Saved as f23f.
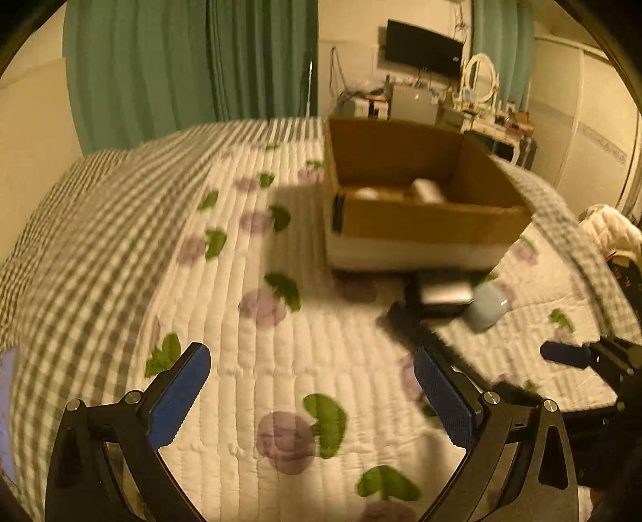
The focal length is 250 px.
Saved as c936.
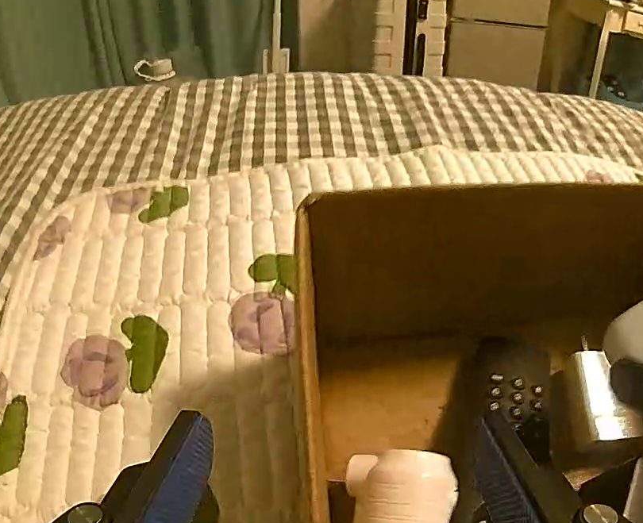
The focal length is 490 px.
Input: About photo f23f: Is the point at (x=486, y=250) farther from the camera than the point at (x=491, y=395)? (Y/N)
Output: Y
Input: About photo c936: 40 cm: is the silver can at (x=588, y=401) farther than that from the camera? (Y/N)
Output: N
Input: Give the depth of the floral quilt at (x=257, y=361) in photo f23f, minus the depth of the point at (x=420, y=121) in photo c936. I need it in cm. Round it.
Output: -23
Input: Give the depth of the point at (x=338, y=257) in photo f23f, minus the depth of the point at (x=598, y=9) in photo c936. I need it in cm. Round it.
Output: -129
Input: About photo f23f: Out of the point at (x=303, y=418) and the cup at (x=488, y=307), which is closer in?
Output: point at (x=303, y=418)
